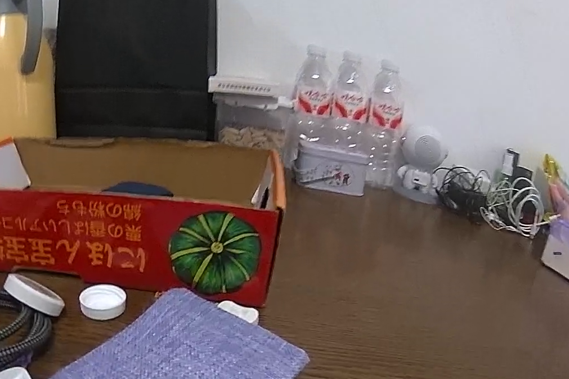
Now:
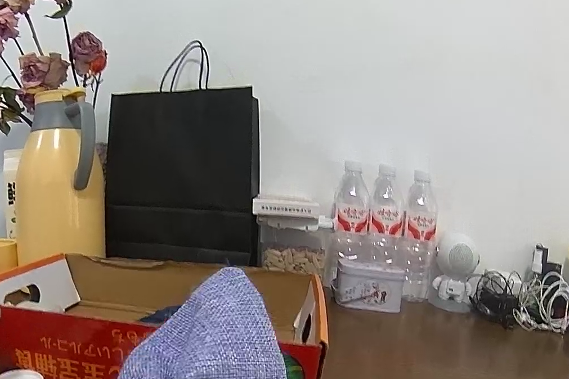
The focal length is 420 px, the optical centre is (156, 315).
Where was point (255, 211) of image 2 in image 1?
[211, 89]
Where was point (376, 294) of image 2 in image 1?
[338, 176]
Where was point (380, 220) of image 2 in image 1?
[344, 104]
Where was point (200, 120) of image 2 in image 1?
[154, 0]
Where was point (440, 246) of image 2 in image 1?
[406, 135]
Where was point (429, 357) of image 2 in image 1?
[393, 241]
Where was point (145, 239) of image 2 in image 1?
[97, 121]
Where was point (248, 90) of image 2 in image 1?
out of view
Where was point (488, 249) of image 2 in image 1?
[455, 143]
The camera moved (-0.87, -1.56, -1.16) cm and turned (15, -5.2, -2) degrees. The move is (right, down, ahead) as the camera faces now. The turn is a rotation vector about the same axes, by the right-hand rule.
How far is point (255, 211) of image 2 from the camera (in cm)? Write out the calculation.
Match in image 1: (211, 89)
Lens distortion: too large to triangulate
Depth ≈ 57.2 cm
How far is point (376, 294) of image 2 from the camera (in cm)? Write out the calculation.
Match in image 1: (338, 176)
Lens distortion: too large to triangulate
Depth ≈ 56.5 cm
